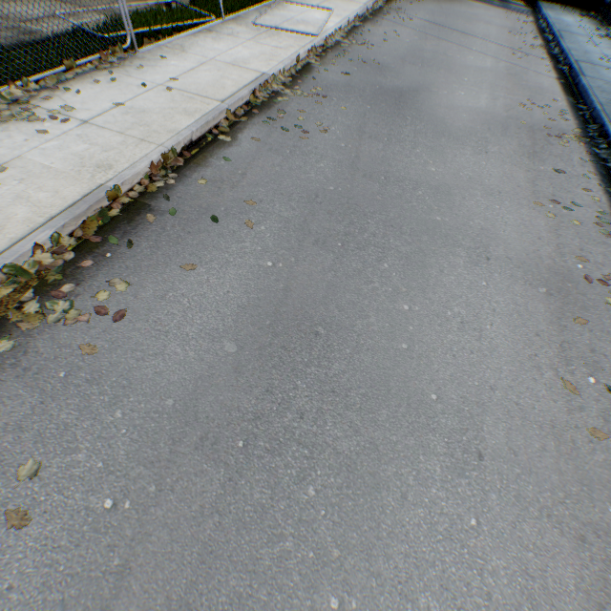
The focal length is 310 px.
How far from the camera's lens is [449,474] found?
2.55m

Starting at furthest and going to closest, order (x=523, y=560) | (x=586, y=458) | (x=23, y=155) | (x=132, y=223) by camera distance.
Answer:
1. (x=23, y=155)
2. (x=132, y=223)
3. (x=586, y=458)
4. (x=523, y=560)

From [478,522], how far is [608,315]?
325cm

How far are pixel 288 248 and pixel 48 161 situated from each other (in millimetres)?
3512

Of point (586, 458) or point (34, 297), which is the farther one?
point (34, 297)

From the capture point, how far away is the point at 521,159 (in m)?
6.11

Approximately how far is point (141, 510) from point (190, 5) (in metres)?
14.0

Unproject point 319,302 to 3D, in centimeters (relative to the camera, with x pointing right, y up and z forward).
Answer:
(16, 4, 348)

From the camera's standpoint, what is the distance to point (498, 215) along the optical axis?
488 cm

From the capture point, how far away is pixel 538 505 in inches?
98.0

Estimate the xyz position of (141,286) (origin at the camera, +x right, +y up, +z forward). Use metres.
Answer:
(-1.79, 0.20, 3.35)

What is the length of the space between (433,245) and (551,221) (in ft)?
7.66

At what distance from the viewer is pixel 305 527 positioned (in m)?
2.24

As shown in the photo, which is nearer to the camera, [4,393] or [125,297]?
[4,393]

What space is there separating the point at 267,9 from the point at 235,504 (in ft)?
46.0

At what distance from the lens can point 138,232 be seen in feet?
12.6

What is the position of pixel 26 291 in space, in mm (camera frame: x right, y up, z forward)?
(-2887, 143, 3158)

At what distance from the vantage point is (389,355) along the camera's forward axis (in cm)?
316

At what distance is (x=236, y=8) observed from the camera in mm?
10156

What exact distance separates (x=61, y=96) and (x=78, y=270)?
4.07 metres

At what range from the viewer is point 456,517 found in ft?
7.80

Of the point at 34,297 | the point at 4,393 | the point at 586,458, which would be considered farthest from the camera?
the point at 34,297

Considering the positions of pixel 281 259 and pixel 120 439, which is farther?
pixel 281 259
